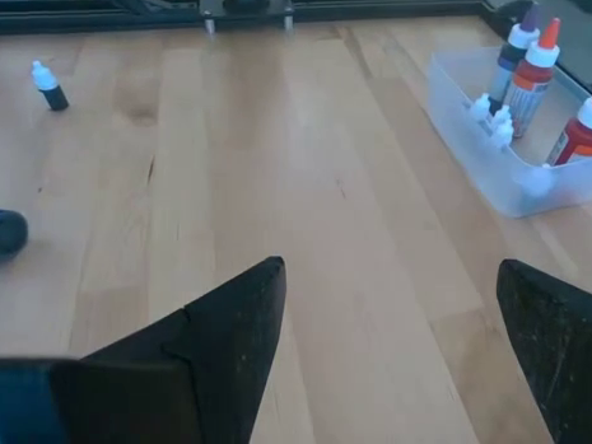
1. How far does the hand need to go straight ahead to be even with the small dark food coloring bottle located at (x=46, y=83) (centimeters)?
Approximately 32.1 centimeters.
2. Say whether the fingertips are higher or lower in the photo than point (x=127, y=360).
In the photo, the fingertips appear higher than point (x=127, y=360).
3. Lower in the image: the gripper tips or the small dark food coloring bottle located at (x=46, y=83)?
In the image, the gripper tips appear lower than the small dark food coloring bottle located at (x=46, y=83).
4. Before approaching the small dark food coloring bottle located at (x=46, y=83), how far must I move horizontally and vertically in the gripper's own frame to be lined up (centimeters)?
It's 31.2 centimeters left and 3.6 centimeters up.
